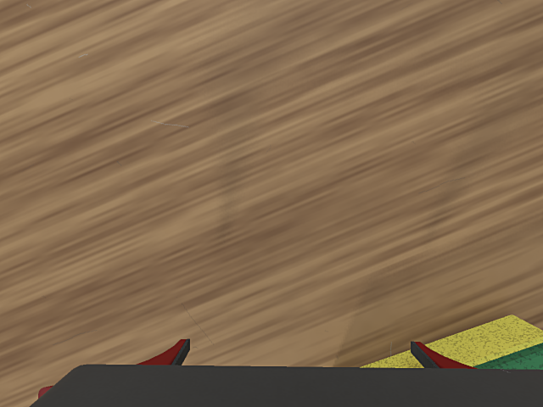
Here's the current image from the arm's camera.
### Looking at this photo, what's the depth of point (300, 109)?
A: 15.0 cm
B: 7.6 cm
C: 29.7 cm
A: 15.0 cm

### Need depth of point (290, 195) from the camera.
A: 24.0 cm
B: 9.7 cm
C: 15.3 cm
C: 15.3 cm

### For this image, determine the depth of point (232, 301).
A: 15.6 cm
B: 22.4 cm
A: 15.6 cm

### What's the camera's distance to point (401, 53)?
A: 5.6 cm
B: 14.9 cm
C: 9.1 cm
B: 14.9 cm

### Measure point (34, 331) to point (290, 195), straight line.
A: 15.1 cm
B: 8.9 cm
A: 15.1 cm

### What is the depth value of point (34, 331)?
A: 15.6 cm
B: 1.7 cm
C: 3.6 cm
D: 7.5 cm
A: 15.6 cm

